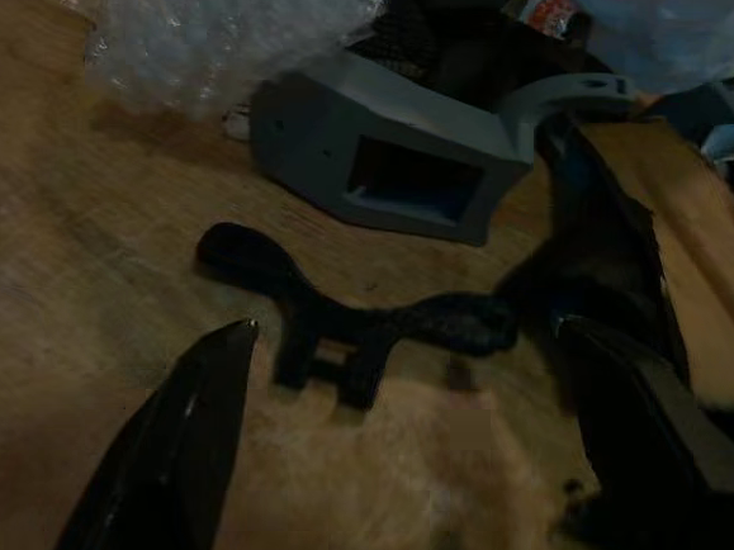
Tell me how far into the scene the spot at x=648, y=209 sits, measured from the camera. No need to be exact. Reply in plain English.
17 cm, roughly.
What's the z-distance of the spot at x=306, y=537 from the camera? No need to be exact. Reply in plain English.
Close to 12 cm.
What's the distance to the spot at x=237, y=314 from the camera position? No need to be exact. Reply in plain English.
Around 15 cm.
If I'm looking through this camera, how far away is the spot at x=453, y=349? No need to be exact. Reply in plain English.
About 16 cm.
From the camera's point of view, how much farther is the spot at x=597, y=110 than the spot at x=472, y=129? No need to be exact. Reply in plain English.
Around 3 cm, I think.
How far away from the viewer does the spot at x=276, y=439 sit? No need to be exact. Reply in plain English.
13 cm from the camera.
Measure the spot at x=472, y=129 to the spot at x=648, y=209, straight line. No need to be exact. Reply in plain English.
About 7 cm apart.
